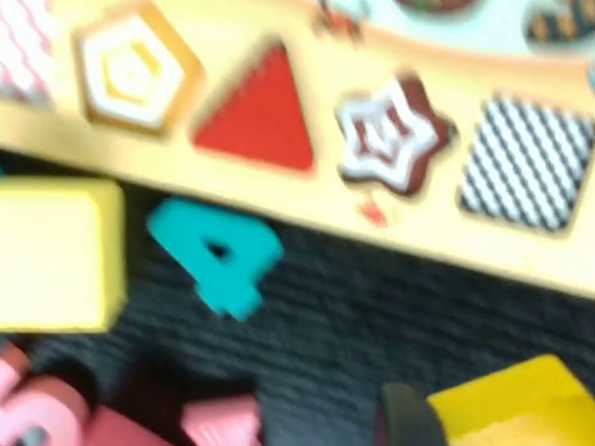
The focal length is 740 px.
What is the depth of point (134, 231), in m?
0.218
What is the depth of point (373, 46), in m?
0.199
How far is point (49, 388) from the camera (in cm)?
22.4
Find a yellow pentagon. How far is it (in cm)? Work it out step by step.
Location: (142, 74)
Edges: (93, 25), (172, 124)
Apparent size = √((172 − 93)² + (124 − 25)²) = 127 px
Real size ≈ 3.4 cm
Distance = focal length × real size / apparent size = 740 × 3.4 / 127 = 19.8 cm
